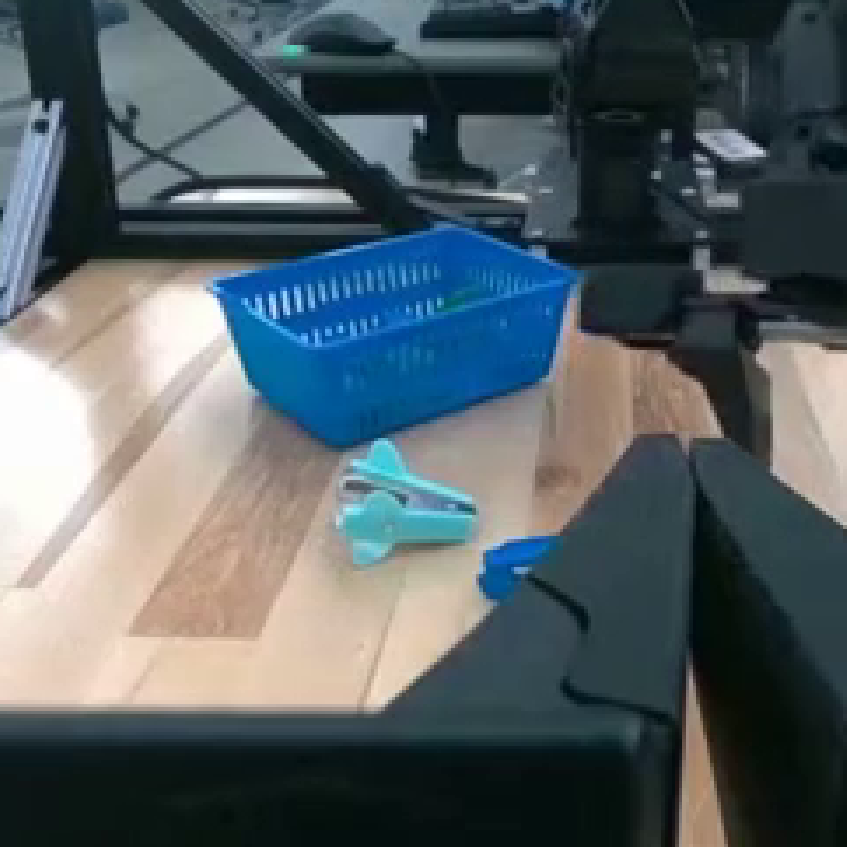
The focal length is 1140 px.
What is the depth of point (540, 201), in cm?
80.0
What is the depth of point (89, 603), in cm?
40.5
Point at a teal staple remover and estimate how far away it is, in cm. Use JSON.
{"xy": [404, 509], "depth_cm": 43.4}
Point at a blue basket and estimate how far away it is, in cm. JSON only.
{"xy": [393, 330], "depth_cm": 50.0}
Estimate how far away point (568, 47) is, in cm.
74.2
